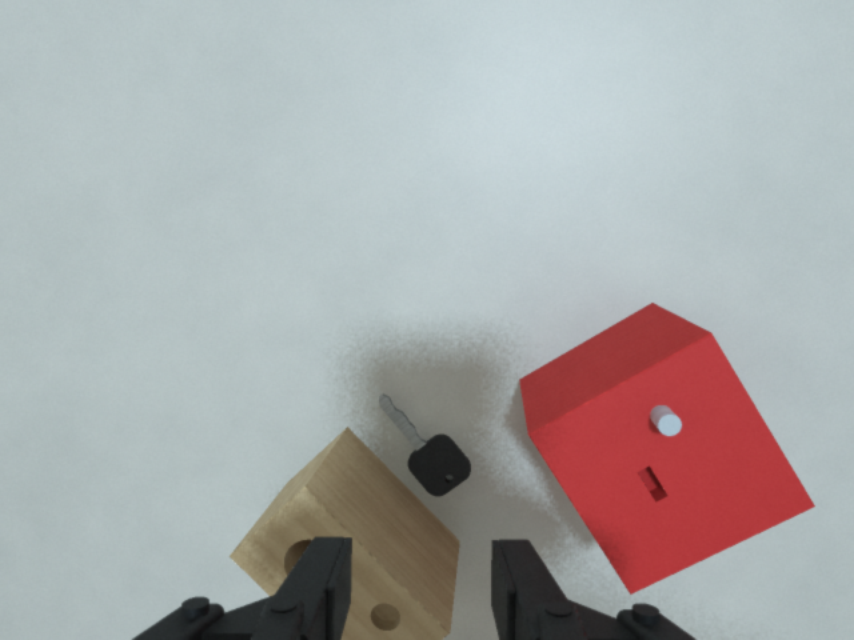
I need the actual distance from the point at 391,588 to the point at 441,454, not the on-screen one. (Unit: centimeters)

6cm

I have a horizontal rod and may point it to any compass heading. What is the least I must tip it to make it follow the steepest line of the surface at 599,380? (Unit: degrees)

90°

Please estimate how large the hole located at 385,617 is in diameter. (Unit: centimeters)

1cm

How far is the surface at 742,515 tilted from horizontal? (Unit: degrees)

0°

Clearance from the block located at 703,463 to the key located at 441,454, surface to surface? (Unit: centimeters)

4cm

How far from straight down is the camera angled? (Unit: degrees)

12°

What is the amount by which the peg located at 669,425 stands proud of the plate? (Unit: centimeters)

1cm

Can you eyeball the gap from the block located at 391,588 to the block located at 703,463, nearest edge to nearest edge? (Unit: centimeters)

6cm

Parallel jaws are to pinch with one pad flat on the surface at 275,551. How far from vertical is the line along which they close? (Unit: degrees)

0°

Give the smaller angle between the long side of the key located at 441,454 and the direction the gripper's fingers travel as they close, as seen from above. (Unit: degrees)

49°

